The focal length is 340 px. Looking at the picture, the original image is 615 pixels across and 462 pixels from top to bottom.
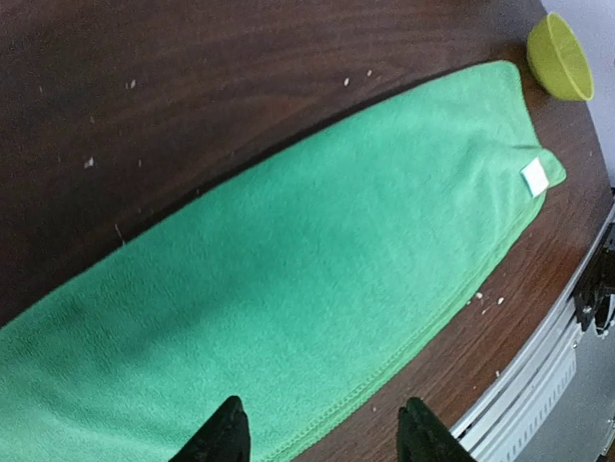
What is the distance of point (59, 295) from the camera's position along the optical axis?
131 millimetres

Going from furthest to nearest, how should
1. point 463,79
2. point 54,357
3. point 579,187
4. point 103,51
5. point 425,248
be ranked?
point 579,187 → point 463,79 → point 425,248 → point 103,51 → point 54,357

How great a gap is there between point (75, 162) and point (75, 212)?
2.5 cm

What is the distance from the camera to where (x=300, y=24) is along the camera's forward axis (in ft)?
0.629

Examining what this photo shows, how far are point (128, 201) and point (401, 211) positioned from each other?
0.158 m

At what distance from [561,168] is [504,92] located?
0.100 m

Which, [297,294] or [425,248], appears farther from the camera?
[425,248]

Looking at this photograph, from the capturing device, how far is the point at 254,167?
6.95 inches

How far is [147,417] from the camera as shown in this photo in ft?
0.461

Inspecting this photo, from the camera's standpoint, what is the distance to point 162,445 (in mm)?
142

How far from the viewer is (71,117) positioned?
14.0 centimetres

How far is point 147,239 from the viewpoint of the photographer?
0.495 feet

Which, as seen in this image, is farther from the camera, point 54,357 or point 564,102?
point 564,102

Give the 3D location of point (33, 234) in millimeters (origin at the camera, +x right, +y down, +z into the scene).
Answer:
(-138, 1, 130)

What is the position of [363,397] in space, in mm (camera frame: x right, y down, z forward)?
(35, 105, 192)

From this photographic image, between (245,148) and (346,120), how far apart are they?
6.5 centimetres

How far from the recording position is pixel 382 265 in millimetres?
197

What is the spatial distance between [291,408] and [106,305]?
112mm

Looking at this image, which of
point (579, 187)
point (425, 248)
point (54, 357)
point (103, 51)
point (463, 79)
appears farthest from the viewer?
point (579, 187)

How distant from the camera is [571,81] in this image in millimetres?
252

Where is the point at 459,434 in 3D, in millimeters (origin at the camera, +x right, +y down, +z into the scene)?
(130, 174, 231)

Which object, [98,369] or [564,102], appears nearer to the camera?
[98,369]

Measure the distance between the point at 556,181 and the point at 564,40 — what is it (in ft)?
0.667
